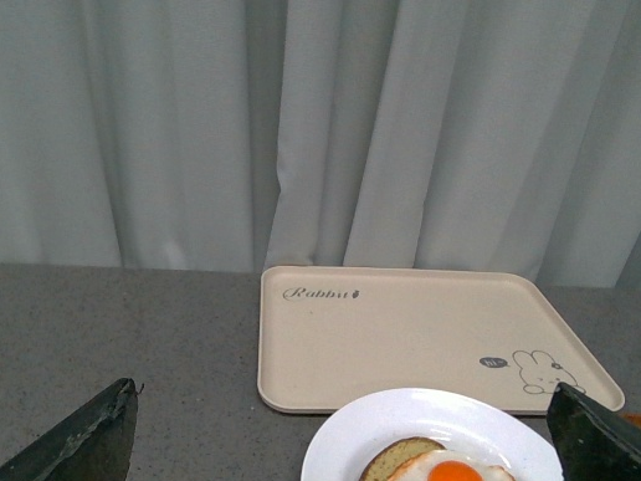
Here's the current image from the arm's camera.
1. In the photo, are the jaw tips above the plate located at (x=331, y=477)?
yes
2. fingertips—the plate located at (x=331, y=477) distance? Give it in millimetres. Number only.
305
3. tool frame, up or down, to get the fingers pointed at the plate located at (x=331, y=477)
down
